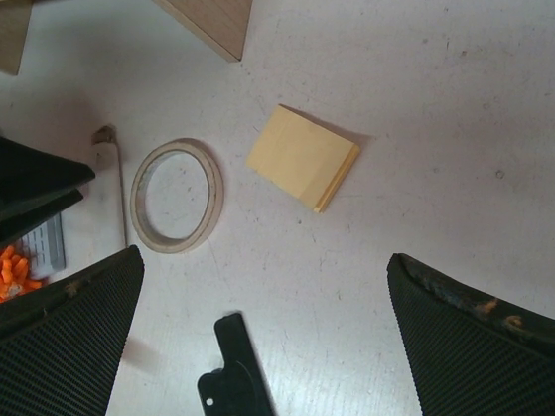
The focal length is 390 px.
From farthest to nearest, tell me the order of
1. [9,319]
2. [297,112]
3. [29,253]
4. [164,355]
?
[29,253] > [164,355] > [297,112] > [9,319]

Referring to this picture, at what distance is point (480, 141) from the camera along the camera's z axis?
9.13 inches

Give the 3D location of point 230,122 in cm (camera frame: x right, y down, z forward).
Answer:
(-3.7, -6.8, 31.4)

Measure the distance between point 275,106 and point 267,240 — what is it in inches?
3.97

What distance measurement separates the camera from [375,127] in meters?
0.261

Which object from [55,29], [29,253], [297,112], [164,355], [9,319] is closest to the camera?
[9,319]

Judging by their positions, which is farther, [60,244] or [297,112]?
[60,244]

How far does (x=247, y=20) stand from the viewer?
316 mm

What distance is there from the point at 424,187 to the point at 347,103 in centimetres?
7.8

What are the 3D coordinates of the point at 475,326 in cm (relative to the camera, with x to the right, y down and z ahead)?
(4.4, 2.6, 8.7)

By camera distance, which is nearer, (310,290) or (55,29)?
(310,290)

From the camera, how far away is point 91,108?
39.4 centimetres

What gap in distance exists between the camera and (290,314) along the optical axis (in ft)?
0.887

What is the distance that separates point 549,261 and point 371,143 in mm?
120

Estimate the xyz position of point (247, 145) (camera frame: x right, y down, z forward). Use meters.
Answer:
(-0.023, -0.048, 0.304)

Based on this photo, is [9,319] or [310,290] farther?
[310,290]

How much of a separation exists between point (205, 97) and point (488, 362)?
0.970 ft

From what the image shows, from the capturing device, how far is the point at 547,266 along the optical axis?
0.210 m

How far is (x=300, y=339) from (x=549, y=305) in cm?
14.5

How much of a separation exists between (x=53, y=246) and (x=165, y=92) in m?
0.186

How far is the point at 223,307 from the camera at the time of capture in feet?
0.966

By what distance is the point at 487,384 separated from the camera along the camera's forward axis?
8.2cm

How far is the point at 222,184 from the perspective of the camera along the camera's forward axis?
307 millimetres
